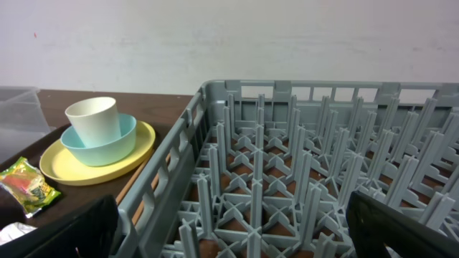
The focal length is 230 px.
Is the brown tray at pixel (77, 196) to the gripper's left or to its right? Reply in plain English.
Left!
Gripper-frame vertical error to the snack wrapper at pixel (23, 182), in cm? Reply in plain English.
The gripper should go 15.1 centimetres down.
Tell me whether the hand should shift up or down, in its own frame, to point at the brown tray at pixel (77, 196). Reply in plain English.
It's down.
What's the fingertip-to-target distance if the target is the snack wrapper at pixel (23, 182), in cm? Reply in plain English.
Estimated at 40.8 centimetres.
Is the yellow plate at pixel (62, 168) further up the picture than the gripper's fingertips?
Yes.
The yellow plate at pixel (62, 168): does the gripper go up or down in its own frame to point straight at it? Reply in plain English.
Move the gripper down.
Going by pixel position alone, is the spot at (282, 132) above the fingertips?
Yes.
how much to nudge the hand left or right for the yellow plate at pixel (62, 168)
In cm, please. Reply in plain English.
I'd say 27.0 centimetres left.
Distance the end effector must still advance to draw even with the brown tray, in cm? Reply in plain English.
The brown tray: 18.8 centimetres.
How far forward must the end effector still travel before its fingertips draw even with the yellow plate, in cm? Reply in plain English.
24.1 centimetres in the pointing direction.
